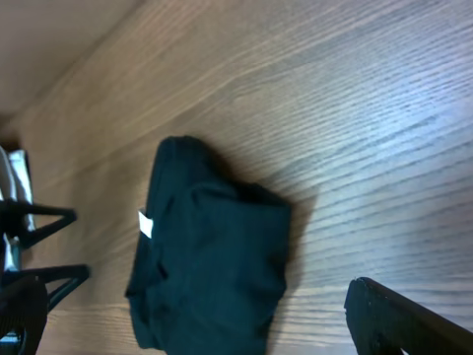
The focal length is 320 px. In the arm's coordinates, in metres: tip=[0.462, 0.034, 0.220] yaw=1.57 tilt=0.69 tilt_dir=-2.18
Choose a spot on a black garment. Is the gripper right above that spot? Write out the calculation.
Black garment: pixel (209, 285)
Where the gripper would land: (342, 204)
Gap right in the picture ≈ -0.099 m
Gap up in the picture ≈ -0.076 m
Picture right, in the arm's axes = (cos(yaw), sin(yaw)) = (cos(1.57), sin(1.57)) = (0.001, 1.000)
Picture up, in the arm's axes = (-sin(yaw), cos(yaw)) = (-1.000, 0.001)
Move = gap right · picture right + gap up · picture up = -0.099 · (0.001, 1.000) + (-0.076) · (-1.000, 0.001) = (0.076, -0.099) m
New position = tip + move = (0.462, 0.034) + (0.076, -0.099) = (0.538, -0.065) m
Length of the move = √(0.076² + (-0.099)²) = 0.125 m
Lined up (within 0.02 m)? 0.125 ≥ 0.02, so no
